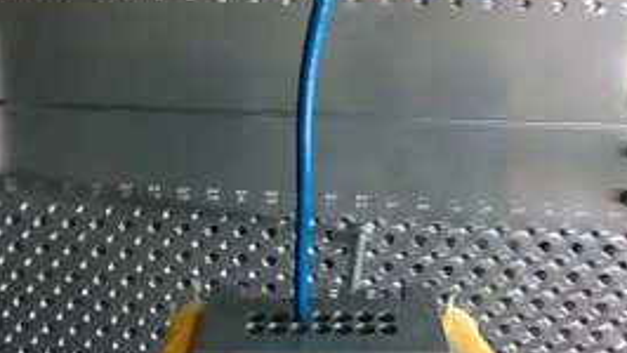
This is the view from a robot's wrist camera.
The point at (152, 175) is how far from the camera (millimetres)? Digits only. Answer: 476
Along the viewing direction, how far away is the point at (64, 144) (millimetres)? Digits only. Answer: 477
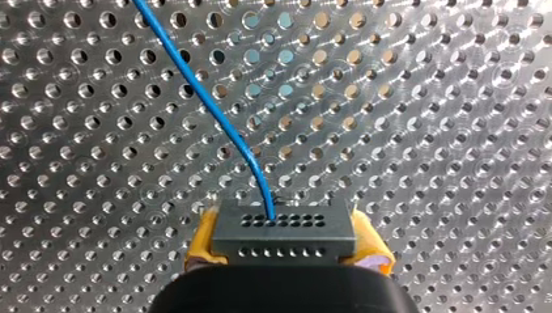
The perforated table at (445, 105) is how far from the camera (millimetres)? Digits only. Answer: 245
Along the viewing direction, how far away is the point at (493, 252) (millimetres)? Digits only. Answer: 285
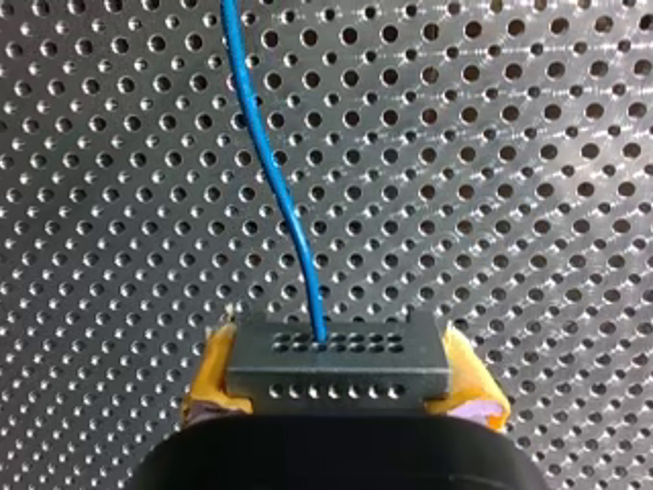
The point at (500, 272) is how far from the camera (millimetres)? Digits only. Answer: 342
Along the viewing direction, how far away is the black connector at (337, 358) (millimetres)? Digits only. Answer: 114
